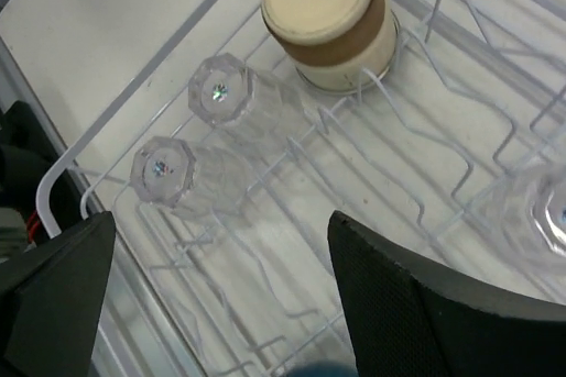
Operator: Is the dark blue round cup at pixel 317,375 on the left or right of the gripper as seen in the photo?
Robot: right
